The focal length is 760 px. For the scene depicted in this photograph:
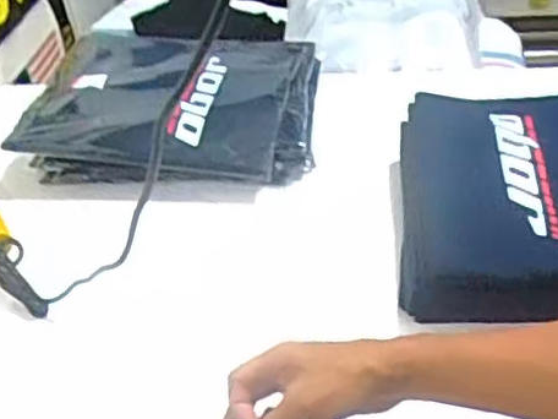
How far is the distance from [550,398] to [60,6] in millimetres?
2224

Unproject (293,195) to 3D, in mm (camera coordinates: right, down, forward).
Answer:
(19, -18, 978)

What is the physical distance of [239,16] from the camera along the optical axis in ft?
4.901

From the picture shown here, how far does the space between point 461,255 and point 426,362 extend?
234 millimetres

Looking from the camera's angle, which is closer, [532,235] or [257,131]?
[532,235]

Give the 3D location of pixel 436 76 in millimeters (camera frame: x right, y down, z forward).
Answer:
(246, -208, 1177)

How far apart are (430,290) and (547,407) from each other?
27.7 centimetres

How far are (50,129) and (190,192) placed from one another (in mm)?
199

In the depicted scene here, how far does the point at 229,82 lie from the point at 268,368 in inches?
20.46

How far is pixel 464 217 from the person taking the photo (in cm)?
74.2

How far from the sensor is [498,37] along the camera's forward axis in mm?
1362

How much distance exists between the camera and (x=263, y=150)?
3.124ft

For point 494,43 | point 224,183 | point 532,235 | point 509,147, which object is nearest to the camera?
point 532,235

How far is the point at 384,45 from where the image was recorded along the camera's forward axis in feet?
3.774

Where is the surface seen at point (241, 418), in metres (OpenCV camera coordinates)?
(-0.028, 0.158, 0.581)

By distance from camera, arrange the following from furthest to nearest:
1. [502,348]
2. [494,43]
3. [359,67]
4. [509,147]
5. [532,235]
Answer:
[494,43] > [359,67] > [509,147] > [532,235] > [502,348]

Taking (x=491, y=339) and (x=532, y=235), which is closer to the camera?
(x=491, y=339)

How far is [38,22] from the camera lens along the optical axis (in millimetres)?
2187

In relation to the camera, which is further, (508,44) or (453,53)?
(508,44)

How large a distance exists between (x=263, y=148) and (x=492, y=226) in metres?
0.329

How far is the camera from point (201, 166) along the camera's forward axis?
0.949 m

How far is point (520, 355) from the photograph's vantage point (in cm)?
48.7

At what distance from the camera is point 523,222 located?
72.8cm
